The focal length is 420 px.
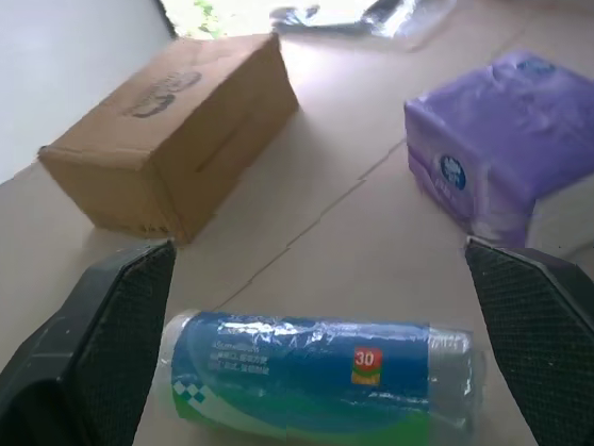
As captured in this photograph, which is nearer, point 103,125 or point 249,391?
point 249,391

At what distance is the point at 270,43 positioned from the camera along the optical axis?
1.306 feet

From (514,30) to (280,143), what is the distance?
0.276 meters

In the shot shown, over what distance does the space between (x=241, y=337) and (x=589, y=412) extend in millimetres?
152

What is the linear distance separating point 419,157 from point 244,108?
17.2cm

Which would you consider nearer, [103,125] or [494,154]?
[494,154]

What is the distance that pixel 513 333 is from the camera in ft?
0.270

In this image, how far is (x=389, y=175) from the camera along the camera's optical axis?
1.093 feet

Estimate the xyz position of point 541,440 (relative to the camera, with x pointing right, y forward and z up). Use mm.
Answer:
(43, 73, -38)

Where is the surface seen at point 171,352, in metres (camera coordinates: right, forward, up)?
(-0.060, 0.199, -0.063)

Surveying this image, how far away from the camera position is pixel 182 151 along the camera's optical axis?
32.9 centimetres

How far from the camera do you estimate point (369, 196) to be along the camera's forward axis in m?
0.322

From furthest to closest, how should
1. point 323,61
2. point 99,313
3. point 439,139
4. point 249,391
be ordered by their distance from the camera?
point 323,61 → point 439,139 → point 249,391 → point 99,313

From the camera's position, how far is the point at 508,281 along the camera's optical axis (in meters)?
0.084

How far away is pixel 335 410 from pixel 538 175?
0.483ft

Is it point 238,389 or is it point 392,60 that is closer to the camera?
point 238,389

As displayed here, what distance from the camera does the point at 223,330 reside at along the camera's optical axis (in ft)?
0.658

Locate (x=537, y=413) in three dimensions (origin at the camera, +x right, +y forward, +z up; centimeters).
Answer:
(4.3, 7.4, -3.4)

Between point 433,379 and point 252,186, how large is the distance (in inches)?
9.84

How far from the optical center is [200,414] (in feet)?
0.637

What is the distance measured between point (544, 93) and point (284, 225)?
0.190m

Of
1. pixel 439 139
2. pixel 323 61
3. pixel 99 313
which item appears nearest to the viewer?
pixel 99 313

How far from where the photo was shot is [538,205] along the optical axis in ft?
0.670
